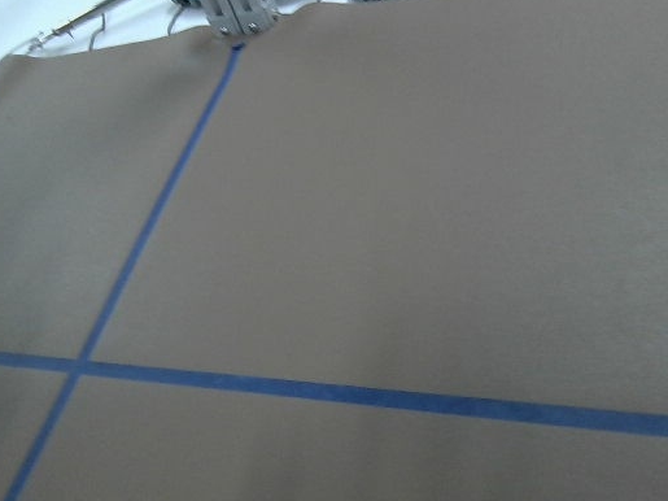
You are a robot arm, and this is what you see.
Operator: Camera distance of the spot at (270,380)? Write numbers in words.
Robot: Three hundred forty-four millimetres.
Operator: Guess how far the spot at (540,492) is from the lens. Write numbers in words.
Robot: Two hundred sixty-eight millimetres.
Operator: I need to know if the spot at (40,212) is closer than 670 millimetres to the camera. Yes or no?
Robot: Yes.
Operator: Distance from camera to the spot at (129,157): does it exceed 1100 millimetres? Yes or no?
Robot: No.
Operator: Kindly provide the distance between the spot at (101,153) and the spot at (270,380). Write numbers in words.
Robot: Three hundred twenty-one millimetres.
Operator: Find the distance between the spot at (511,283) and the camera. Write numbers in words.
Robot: Three hundred thirty-seven millimetres.
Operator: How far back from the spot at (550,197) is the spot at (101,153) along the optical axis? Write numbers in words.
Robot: One hundred eighty-six millimetres.
